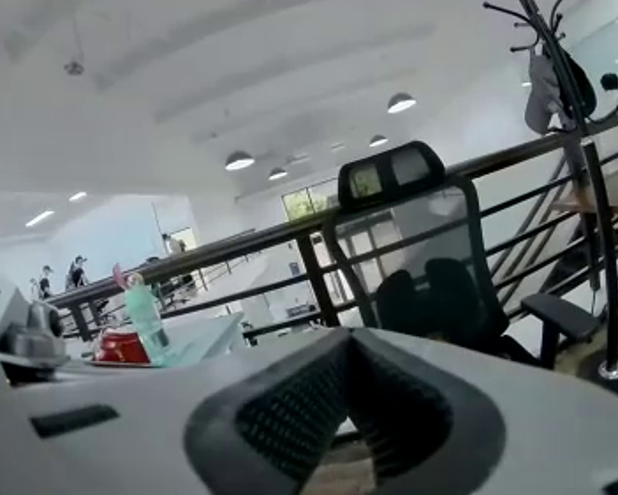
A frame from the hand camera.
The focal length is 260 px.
Prompt: What's the camera depth reading for the chair near (405, 240)?
Response: 0.80 metres

Prompt: What's the camera depth reading for pixel (189, 34)?
Response: 2.64 metres

Prompt: What's the camera depth reading for pixel (245, 20)?
Response: 2.64 metres

Prompt: What's the camera depth reading for pixel (504, 0)?
Response: 1.81 metres

